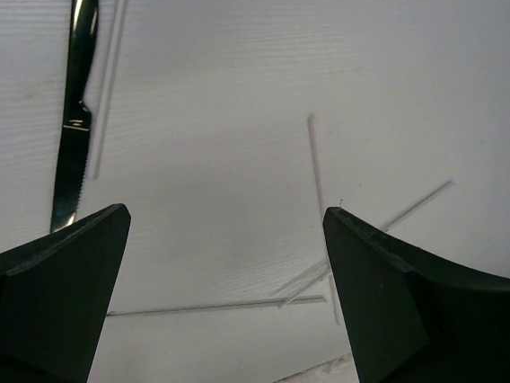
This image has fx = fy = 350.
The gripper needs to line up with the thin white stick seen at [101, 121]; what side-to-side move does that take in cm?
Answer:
left 9.6 centimetres
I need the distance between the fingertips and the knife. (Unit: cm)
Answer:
15.7 centimetres
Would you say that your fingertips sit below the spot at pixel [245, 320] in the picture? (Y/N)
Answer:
N
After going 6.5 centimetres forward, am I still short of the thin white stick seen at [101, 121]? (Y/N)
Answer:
Y
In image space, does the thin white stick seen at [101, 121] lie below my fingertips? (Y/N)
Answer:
N
